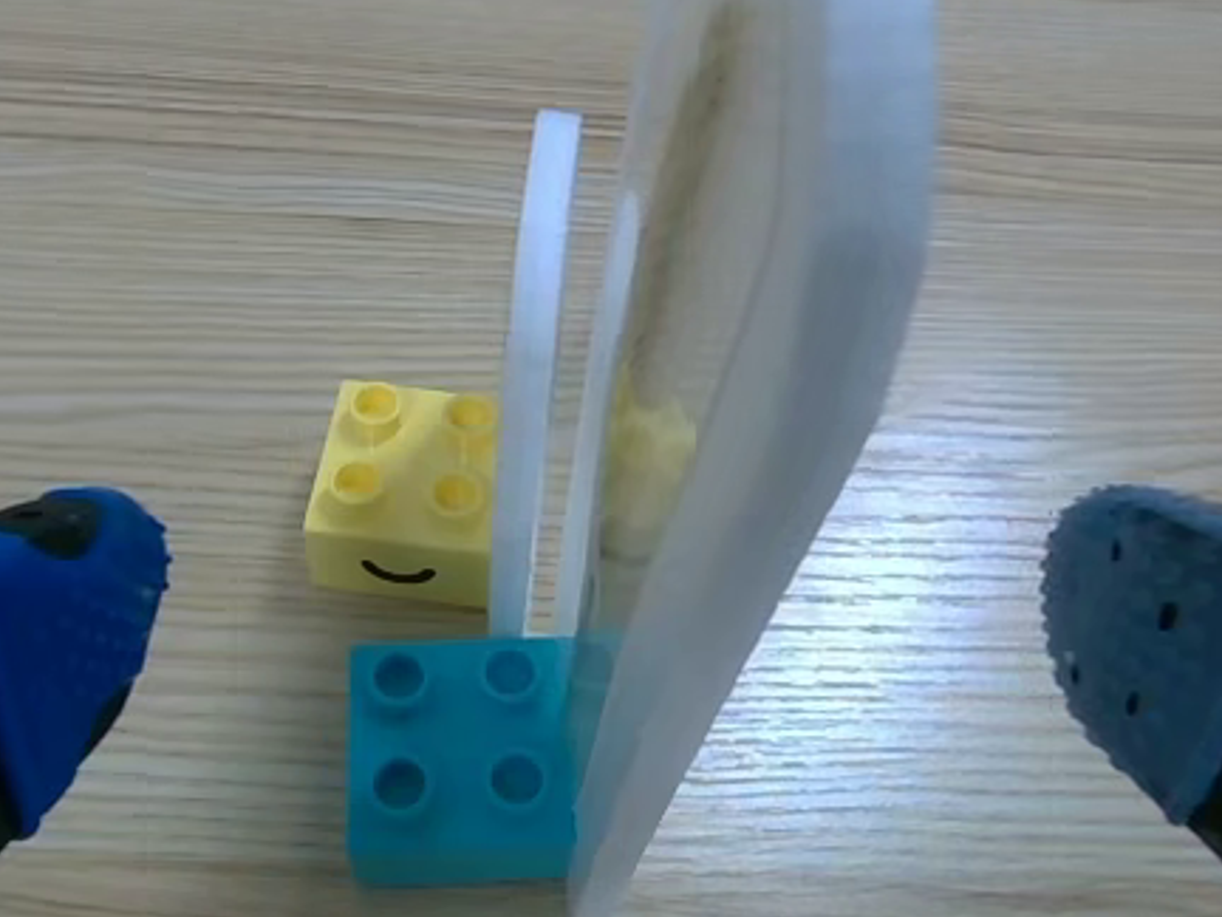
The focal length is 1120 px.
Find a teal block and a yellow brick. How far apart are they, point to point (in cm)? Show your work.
Teal block: pixel (462, 788), depth ≈ 15.1 cm
Yellow brick: pixel (400, 505), depth ≈ 17.7 cm
Gap in the image plane ≈ 4.0 cm
Depth gap = 17.7 - 15.1 = 2.6 cm
Straight-line distance = √(gap in the image plane² + depth gap²) = √(4.0² + 2.6²) = 4.8 cm
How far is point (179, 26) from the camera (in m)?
0.277
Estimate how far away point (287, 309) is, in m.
0.227
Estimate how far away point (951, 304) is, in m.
0.240
